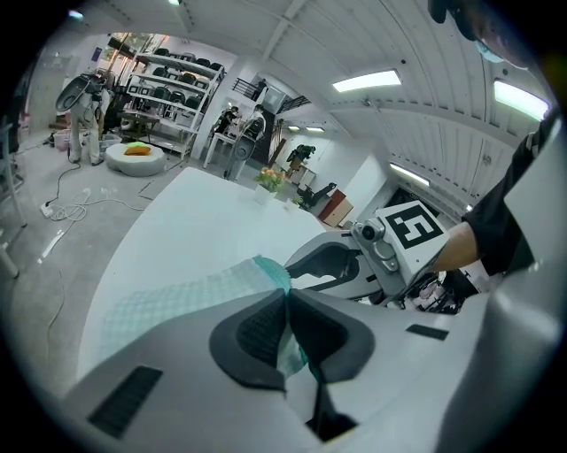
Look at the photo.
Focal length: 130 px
Could you estimate how far the spot at (270, 255) is from the camera?
A) 0.48 meters B) 0.32 meters
-> B
The spot at (213, 201) — depth?
A) 0.37 meters B) 0.70 meters
-> A
what is distance of the spot at (257, 179) to the camera
A) 2.02 meters B) 1.01 meters C) 0.25 meters D) 0.50 meters
-> D
what depth is the spot at (361, 216) at
A) 2.62 meters B) 4.61 meters
-> B
is the spot at (363, 210) more distant from the lens than the spot at (369, 144)
A) No B) Yes
-> B
Looking at this photo, what's the depth of the spot at (319, 216)?
A) 7.24 meters B) 1.96 meters C) 3.77 meters
-> C
